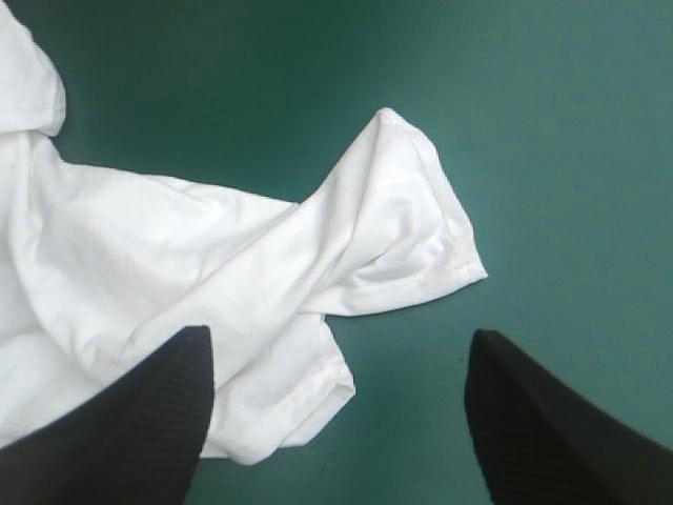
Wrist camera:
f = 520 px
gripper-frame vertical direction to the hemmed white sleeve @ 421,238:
down
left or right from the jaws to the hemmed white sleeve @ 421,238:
right
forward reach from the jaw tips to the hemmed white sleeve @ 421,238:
0.237 metres
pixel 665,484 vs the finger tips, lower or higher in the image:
lower
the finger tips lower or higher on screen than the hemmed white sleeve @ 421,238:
lower
